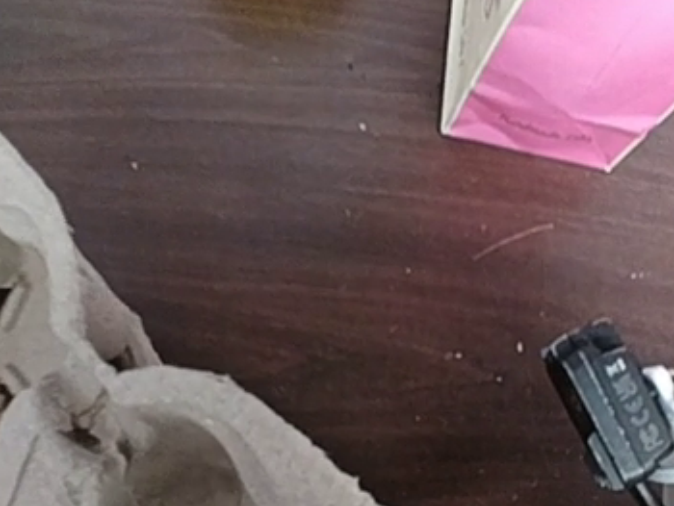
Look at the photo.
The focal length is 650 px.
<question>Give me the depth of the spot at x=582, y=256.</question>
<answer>The z-distance from the camera to the spot at x=582, y=256 is 13.9 inches.</answer>
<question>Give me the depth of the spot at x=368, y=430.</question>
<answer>The z-distance from the camera to the spot at x=368, y=430 is 12.0 inches.</answer>
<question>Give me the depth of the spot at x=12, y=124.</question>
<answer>The z-distance from the camera to the spot at x=12, y=124 is 13.8 inches.</answer>
